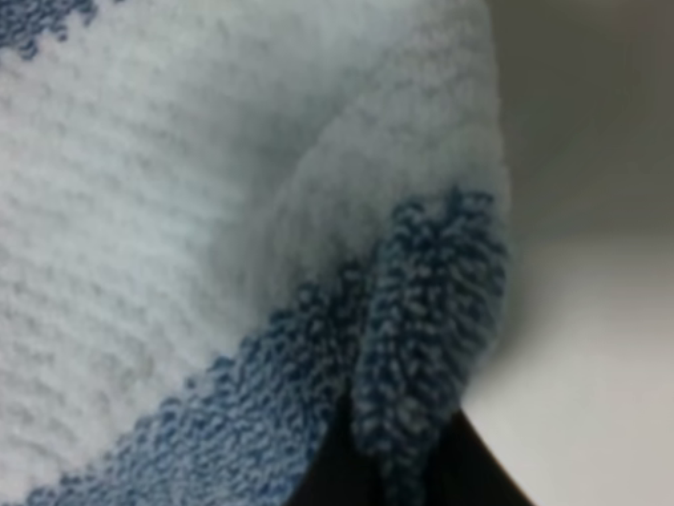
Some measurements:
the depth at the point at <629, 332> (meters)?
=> 0.160 m
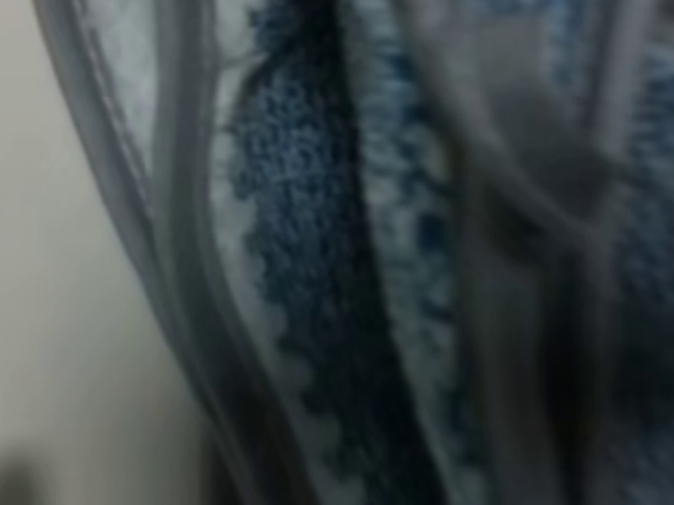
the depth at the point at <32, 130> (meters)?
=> 0.145 m
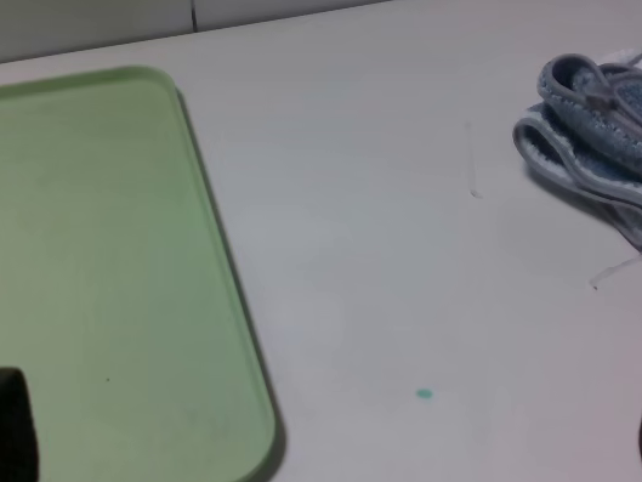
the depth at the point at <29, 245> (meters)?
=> 0.494 m
